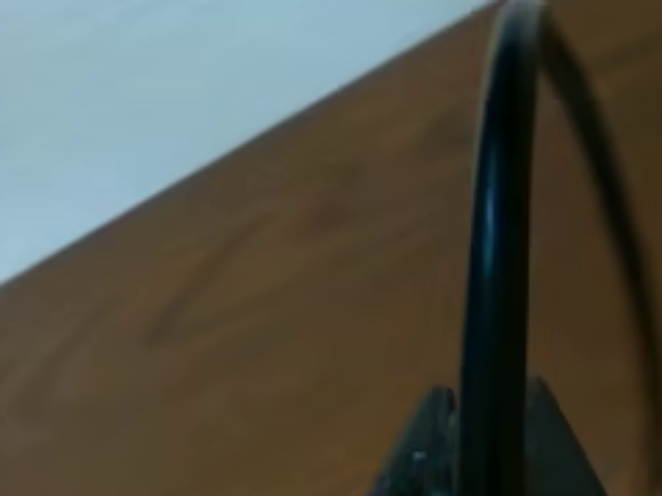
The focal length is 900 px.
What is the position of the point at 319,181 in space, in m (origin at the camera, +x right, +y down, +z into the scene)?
(-0.006, -0.046, 0.614)

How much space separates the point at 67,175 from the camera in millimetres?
641

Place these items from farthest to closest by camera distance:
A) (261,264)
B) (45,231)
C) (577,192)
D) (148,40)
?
(45,231)
(261,264)
(148,40)
(577,192)

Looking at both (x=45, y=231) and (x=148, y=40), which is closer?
(x=148, y=40)

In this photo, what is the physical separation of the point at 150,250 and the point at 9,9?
7.81 inches

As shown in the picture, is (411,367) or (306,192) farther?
(306,192)

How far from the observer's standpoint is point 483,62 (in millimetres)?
591

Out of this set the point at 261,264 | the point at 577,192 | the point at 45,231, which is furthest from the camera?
the point at 45,231

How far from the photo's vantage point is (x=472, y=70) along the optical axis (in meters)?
0.592

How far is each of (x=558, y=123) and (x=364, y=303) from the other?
0.163 meters

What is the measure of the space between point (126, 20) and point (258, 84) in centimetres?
10.3

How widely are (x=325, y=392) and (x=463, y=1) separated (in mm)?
274

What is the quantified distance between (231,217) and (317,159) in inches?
2.82

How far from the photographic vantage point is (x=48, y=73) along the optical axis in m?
0.565

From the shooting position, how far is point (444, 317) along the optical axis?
52.8cm

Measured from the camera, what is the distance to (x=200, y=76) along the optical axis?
0.596m

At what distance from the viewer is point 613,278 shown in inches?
19.19

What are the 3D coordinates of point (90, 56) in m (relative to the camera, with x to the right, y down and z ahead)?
(-0.144, -0.117, 0.563)

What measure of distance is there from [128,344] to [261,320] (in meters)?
0.100

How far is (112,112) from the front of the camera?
60.5 centimetres

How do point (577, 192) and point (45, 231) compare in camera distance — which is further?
point (45, 231)

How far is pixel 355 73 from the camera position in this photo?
631mm

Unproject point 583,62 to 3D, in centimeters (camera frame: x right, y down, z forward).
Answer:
(16.2, -11.9, 55.4)
